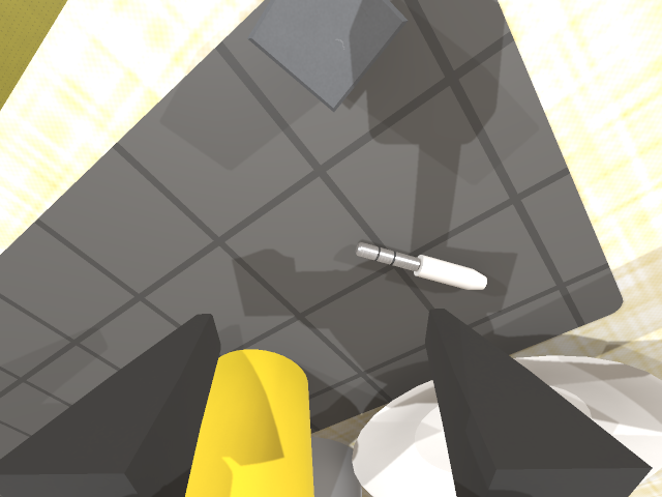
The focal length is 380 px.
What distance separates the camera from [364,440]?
23.6cm

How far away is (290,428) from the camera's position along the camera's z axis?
18.5 centimetres

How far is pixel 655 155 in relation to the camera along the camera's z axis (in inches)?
5.91

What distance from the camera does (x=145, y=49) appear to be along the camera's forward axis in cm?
13.2

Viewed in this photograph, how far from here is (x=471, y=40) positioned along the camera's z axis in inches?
5.03

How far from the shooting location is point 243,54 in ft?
0.432

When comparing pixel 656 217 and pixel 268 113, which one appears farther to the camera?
pixel 656 217

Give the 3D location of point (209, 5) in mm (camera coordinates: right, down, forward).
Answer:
(-40, -79, 125)

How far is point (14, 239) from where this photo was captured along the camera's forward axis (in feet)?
0.588

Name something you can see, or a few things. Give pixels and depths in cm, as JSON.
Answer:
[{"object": "plug", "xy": [426, 267], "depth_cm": 17.0}, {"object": "cup", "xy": [254, 430], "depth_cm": 17.4}, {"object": "block", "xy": [327, 41], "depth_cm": 10.2}, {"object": "plate", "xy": [418, 441], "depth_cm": 26.2}]

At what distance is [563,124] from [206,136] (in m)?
0.137

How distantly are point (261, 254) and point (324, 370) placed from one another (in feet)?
0.293

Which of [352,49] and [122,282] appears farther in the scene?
[122,282]

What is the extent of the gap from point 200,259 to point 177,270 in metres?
0.014

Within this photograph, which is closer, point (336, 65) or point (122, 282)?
point (336, 65)

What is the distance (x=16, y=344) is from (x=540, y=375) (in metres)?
0.298

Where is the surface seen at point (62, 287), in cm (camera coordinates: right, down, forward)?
(-13.7, 2.0, 19.4)

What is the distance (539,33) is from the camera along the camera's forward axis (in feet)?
0.417
